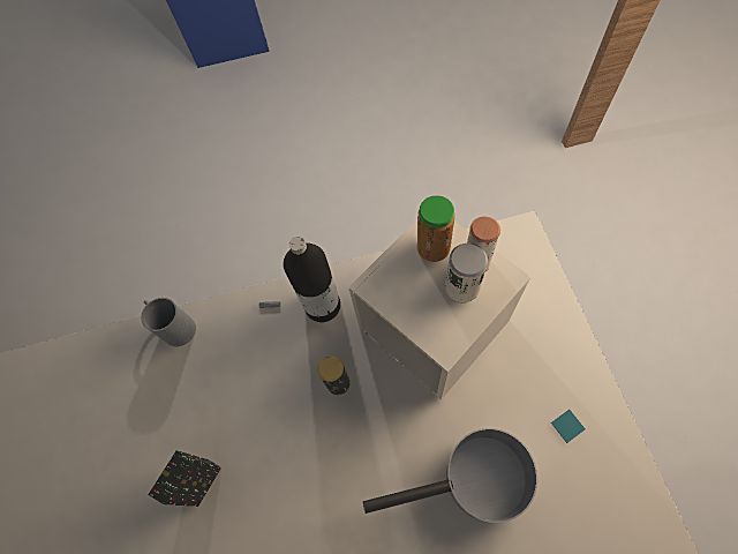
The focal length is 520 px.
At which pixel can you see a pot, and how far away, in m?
[480,478], 1.058 m

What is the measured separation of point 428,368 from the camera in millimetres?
1154

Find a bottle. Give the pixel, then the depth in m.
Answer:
(311,279), 1.025 m

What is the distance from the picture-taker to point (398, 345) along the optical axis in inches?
46.55

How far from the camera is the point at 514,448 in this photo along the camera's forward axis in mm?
1053

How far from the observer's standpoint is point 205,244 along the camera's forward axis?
2125 mm

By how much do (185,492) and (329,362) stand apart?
0.36 m

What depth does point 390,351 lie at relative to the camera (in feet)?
3.87

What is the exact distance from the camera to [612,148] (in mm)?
2180

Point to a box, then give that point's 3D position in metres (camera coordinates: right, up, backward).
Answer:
(185,480), at (-0.341, -0.379, -0.972)

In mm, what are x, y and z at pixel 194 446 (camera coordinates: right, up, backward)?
(-379, -368, -1136)

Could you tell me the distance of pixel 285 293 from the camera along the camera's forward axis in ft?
4.18

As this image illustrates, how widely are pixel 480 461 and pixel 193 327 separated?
0.72m

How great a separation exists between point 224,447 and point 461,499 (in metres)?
0.52

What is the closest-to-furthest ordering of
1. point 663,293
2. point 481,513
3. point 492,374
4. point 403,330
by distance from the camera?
point 403,330 < point 481,513 < point 492,374 < point 663,293

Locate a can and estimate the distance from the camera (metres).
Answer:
(333, 375), 1.041 metres

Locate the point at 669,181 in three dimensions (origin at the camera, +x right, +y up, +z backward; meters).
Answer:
(1.243, 0.392, -2.090)

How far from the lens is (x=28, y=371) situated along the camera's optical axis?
4.065ft

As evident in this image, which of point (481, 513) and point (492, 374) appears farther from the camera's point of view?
point (492, 374)

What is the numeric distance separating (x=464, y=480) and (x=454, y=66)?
1997 millimetres

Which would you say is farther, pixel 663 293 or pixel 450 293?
pixel 663 293
